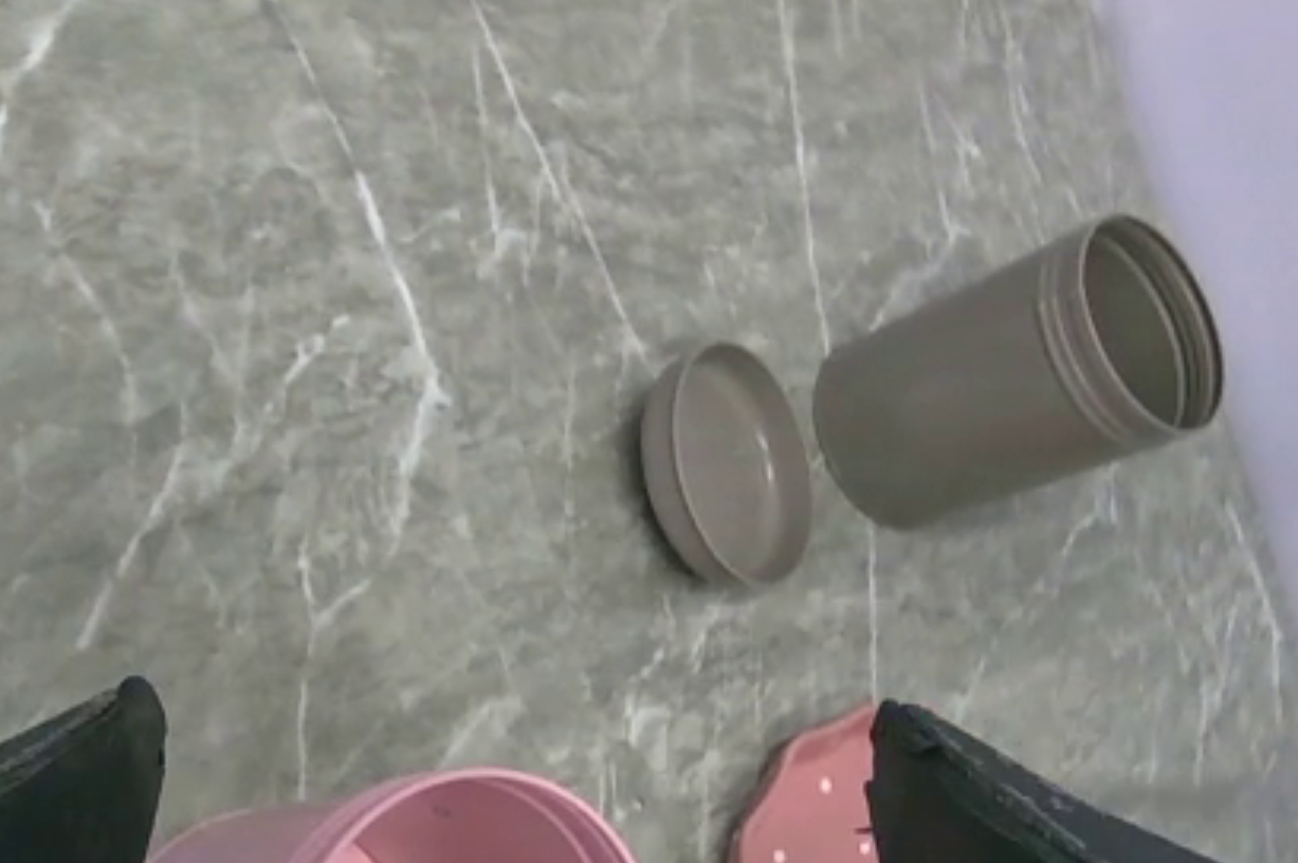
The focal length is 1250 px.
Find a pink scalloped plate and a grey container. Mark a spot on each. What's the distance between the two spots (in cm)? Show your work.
Pink scalloped plate: at (801, 839), depth ~ 55.0 cm
Grey container: at (1077, 360), depth ~ 51.1 cm
Difference across the image ~ 23.2 cm
Depth difference = 55.0 - 51.1 = 3.9 cm
Total distance = sqrt(difference across the image**2 + depth difference**2) = sqrt(23.2**2 + 3.9**2) = 23.5 cm
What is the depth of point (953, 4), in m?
0.792
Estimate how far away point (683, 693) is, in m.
0.544
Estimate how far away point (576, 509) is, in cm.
53.5
